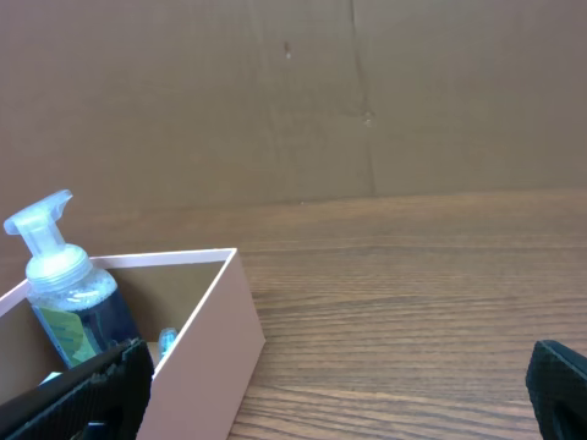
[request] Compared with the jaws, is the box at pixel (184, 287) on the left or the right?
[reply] left
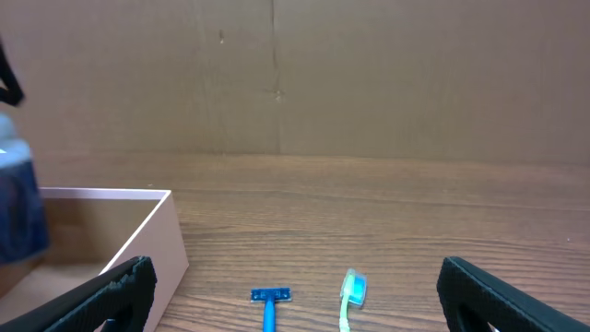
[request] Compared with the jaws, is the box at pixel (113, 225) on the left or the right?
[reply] left
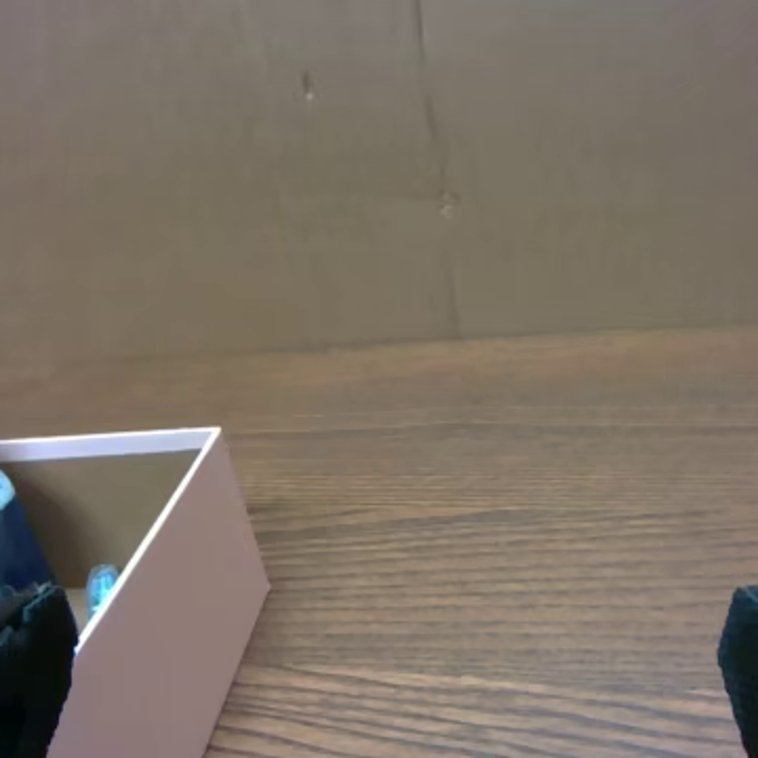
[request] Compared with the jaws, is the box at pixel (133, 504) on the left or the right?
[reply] left
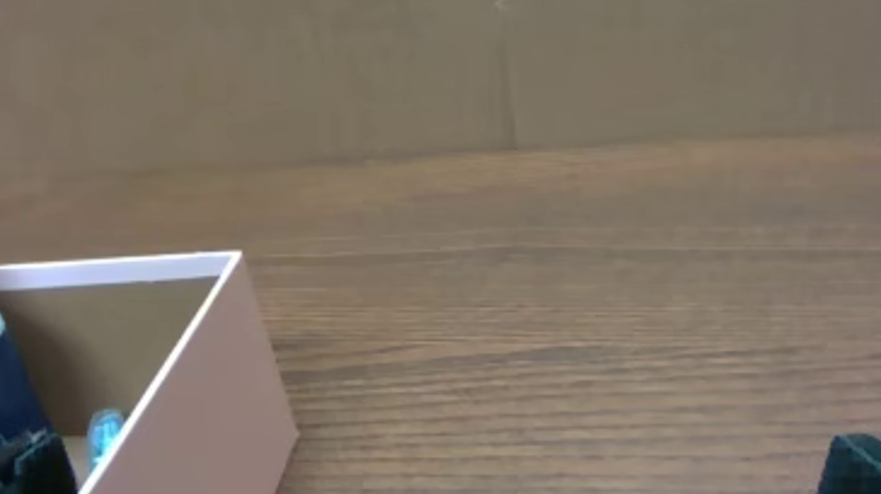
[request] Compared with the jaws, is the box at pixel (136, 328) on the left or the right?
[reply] left
